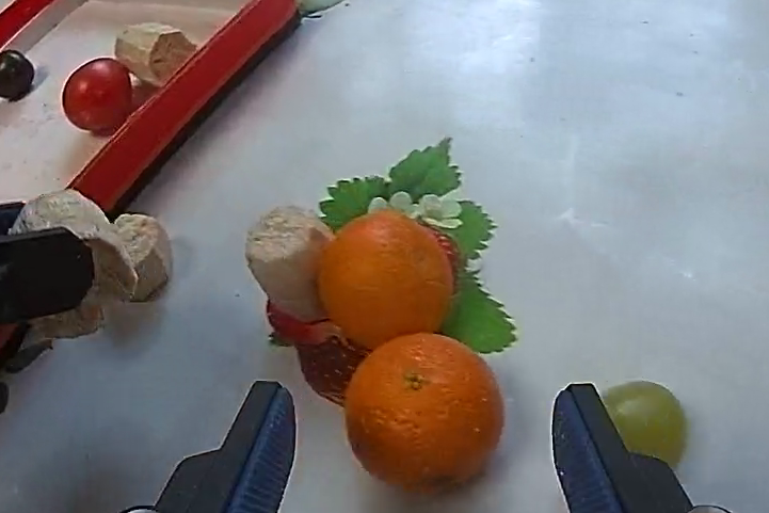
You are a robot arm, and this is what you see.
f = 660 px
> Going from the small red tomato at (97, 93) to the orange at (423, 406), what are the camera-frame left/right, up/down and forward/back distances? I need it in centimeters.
13.7 centimetres right / 9.4 centimetres down / 11.8 centimetres back
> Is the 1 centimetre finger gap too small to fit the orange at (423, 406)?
yes
